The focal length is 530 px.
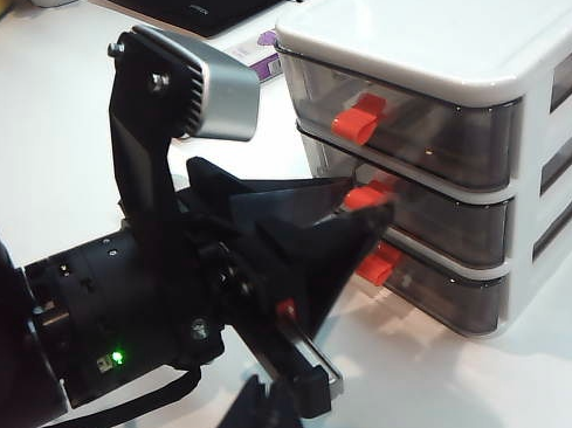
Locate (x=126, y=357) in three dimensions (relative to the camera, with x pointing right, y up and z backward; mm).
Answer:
(-57, -51, -198)

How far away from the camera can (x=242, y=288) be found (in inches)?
7.54

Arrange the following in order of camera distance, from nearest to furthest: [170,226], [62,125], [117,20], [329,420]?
[170,226], [329,420], [62,125], [117,20]

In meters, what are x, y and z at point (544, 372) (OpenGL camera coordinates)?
(0.131, -0.080, -0.267)

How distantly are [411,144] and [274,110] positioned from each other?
29.5 cm

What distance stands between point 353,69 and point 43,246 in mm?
310

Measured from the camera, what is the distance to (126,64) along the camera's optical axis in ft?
0.582

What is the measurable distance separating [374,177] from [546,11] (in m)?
0.105

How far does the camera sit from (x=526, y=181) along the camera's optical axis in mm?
222

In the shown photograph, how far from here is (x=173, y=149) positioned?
497mm

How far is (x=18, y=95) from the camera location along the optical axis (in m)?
0.656

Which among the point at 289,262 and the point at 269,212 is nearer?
the point at 289,262

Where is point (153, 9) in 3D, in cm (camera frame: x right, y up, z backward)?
(-18.2, 28.2, -73.9)

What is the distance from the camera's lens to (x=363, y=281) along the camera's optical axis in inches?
13.21

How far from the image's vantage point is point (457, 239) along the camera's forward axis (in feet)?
0.812

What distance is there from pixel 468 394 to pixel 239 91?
19.5cm

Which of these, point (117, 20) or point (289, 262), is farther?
point (117, 20)

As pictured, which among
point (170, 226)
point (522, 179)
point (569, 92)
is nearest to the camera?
point (170, 226)

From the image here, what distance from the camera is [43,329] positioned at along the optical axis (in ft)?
0.615

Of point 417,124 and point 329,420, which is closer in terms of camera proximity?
point 417,124

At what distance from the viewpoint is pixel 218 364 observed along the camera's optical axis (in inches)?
12.44

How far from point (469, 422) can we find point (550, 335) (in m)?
0.067

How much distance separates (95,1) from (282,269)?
32.76 inches
